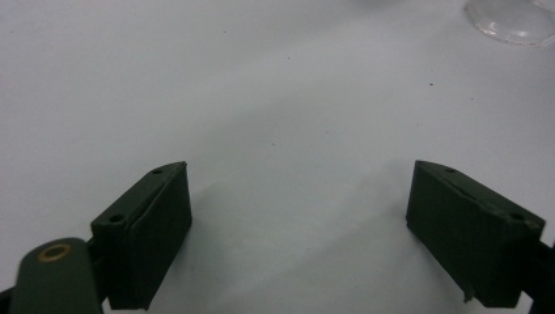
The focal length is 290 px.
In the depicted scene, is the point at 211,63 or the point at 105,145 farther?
the point at 211,63

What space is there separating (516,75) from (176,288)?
186 mm

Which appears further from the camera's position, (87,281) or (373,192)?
(373,192)

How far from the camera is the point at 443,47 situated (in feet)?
0.509

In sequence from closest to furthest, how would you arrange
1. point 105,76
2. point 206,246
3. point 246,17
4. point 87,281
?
point 87,281
point 206,246
point 105,76
point 246,17

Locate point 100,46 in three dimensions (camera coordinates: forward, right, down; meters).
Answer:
(0.154, -0.097, -0.061)

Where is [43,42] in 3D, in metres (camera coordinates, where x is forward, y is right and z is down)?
(0.155, -0.129, -0.063)

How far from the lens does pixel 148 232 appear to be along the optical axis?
6.6 cm

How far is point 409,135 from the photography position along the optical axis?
126 mm

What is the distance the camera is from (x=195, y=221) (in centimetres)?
10.6

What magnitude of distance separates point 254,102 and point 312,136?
0.032 m

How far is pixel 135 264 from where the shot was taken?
6.1 cm

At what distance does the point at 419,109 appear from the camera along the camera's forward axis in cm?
13.3

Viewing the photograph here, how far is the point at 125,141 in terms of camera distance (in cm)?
12.3

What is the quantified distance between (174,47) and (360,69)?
100 mm

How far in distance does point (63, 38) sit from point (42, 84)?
1.38 inches

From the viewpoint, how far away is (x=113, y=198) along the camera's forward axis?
0.360 feet
